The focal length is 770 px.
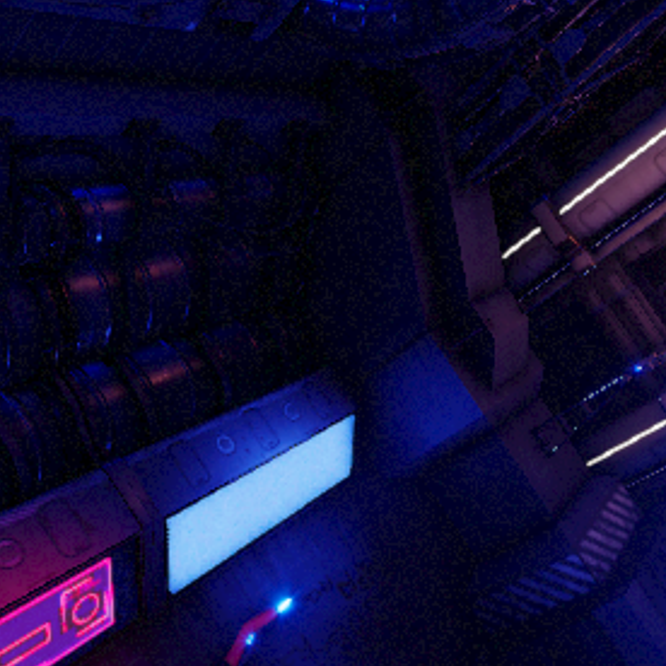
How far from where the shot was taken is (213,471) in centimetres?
1190

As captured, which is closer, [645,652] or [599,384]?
[645,652]

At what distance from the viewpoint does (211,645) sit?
38.2 feet

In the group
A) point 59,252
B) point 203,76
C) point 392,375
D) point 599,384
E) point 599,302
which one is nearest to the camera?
point 59,252

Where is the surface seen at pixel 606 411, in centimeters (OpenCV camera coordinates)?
(617, 176, 1637)

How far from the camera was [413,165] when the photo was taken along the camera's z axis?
13.6 m

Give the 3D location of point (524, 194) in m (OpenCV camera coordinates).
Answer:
(4.15, -2.94, 16.00)

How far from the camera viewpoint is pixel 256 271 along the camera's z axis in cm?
1372

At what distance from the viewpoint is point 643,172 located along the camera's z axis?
13.8m

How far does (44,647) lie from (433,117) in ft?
31.3

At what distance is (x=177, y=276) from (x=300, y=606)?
18.5 ft

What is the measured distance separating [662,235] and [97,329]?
10.6m

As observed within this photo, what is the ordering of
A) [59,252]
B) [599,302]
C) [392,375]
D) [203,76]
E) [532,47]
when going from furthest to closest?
1. [599,302]
2. [392,375]
3. [532,47]
4. [203,76]
5. [59,252]

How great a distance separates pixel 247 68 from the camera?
11892 millimetres

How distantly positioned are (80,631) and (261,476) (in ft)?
11.2

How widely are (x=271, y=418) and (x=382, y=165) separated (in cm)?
462

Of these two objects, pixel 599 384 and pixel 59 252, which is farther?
pixel 599 384

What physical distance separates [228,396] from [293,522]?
2.52 meters

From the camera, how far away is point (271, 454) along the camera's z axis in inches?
501

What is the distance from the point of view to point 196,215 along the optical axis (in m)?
10.9

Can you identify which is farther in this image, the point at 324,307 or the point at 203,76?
the point at 324,307

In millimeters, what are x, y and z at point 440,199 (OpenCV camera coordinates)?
(1965, -2321, 13427)

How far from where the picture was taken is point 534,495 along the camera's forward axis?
43.9ft
